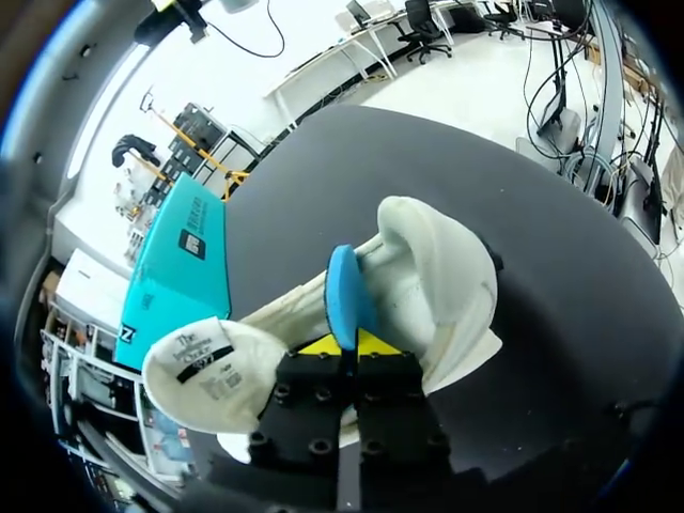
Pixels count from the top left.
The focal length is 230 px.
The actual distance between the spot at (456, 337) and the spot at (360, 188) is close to 0.7 feet.
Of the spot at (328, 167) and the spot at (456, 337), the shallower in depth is the spot at (456, 337).
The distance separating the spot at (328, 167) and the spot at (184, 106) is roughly 9.5 feet.
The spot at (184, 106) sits 5.7 feet from the camera.
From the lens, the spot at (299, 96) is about 7.9 feet away.
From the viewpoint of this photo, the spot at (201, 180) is 8.0 feet away.
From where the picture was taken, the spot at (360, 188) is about 0.9 feet away.
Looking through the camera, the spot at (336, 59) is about 7.2 feet away.
